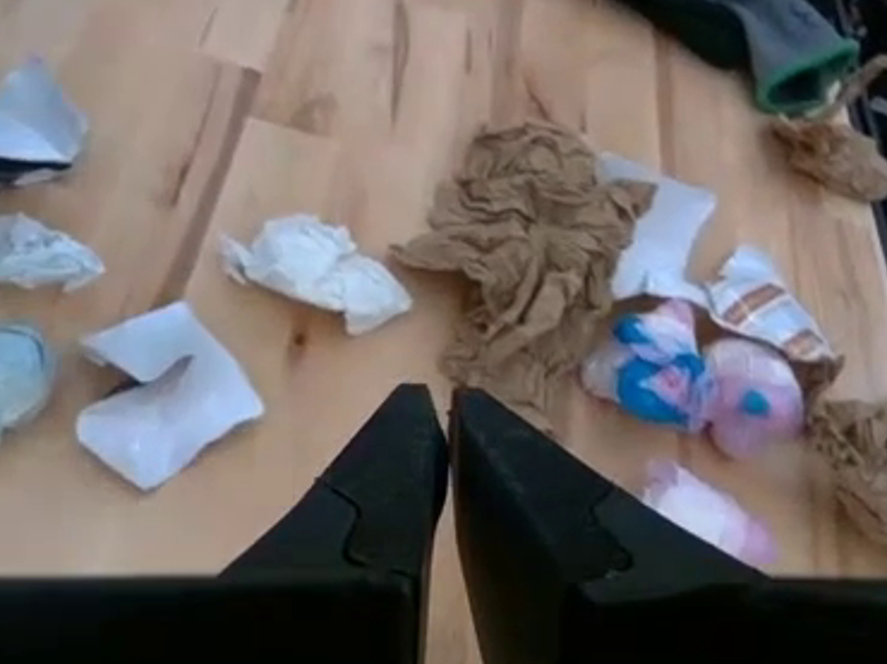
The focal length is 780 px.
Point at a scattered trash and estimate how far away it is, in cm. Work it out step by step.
Position in the image: (25, 252)
Edge pixels: (15, 284), (37, 221)
Span in the image = √((37 - 15)² + (284 - 221)²) = 67 px
Physical span ≈ 2.6 cm
Distance = focal length · physical span / span in the image = 780 · 2.6 / 67 = 30.3 cm
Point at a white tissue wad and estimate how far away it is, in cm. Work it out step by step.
Position in the image: (159, 420)
Edge pixels: (79, 441), (219, 344)
Span in the image = √((219 - 79)² + (441 - 344)²) = 170 px
Physical span ≈ 6.1 cm
Distance = focal length · physical span / span in the image = 780 · 6.1 / 170 = 28.0 cm
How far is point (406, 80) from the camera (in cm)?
42.1
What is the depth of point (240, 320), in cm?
32.1
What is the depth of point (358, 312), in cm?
31.8
